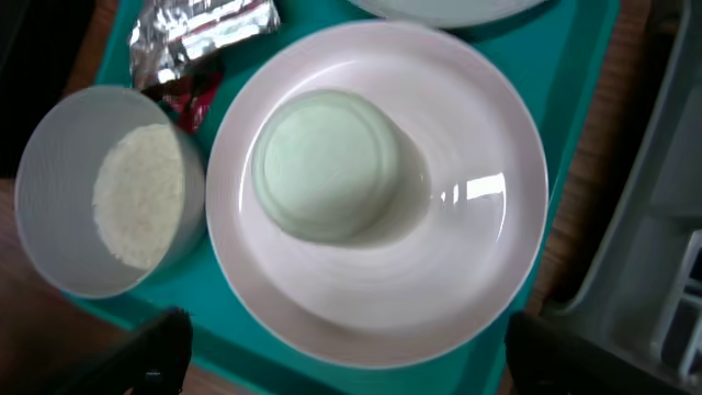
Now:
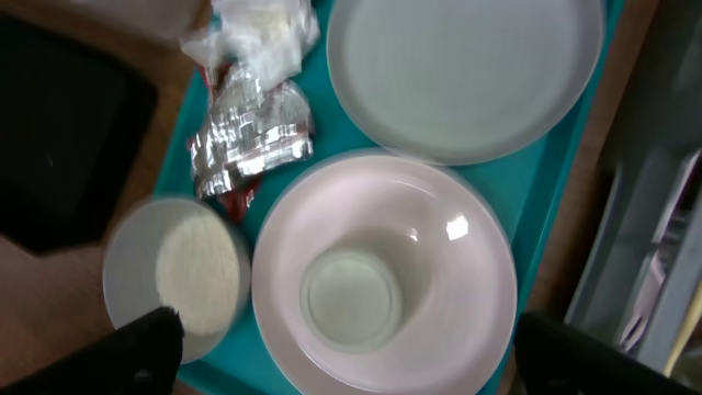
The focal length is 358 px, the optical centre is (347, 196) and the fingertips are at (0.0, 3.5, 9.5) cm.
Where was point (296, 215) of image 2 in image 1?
[263, 109]
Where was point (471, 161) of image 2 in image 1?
[481, 21]
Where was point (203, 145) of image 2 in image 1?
[143, 25]
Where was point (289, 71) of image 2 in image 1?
out of view
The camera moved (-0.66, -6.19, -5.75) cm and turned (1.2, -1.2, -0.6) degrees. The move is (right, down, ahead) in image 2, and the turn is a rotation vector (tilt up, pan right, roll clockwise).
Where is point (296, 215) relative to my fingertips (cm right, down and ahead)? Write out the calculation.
Same point in image 1: (263, 109)
Lens distortion: small
With the camera's turn undone = (263, 109) rotated by (-1.2, 1.2, 0.6) degrees = (272, 116)
Parallax in y = 116 − 215 = -99 px
Pixels from centre = 116 − 196 = -80 px
Depth = (focal length × move down − pixels from centre × move ahead) ÷ parallax = (358 × (-6.19) − (-80) × (-5.75)) ÷ (-99) = (-2216.02 − 460) ÷ (-99) = -2676.02 ÷ (-99) = 27.0 cm
Right of the camera = (x − centre x) × depth ÷ focal length = (296 − 347) × 27.0 ÷ 358 = -3.8 cm
Down from the camera = (y − centre y) × depth ÷ focal length = (215 − 196) × 27.0 ÷ 358 = 1.4 cm
From the fingertips = (right, down, depth) − fingertips = (-3.8, 1.4, 27.0) − (0.0, 3.5, 9.5) = (-3.8, -2.1, 17.5) cm
Between the fingers? no
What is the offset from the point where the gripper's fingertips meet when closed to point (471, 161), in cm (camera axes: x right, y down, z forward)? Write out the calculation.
Same point in image 1: (481, 21)
Lens distortion: small
With the camera's turn undone = (481, 21) rotated by (-1.2, 1.2, 0.6) degrees = (490, 30)
Parallax in y = 30 − 161 = -131 px
Pixels from centre = 30 − 196 = -166 px
Depth = (focal length × move down − pixels from centre × move ahead) ÷ parallax = (358 × (-6.19) − (-166) × (-5.75)) ÷ (-131) = (-2216.02 − 954.5) ÷ (-131) = -3170.52 ÷ (-131) = 24.2 cm
Right of the camera = (x − centre x) × depth ÷ focal length = (471 − 347) × 24.2 ÷ 358 = 8.4 cm
Down from the camera = (y − centre y) × depth ÷ focal length = (161 − 196) × 24.2 ÷ 358 = -2.4 cm
From the fingertips = (right, down, depth) − fingertips = (8.4, -2.4, 24.2) − (0.0, 3.5, 9.5) = (8.4, -5.9, 14.7) cm
Between the fingers? no
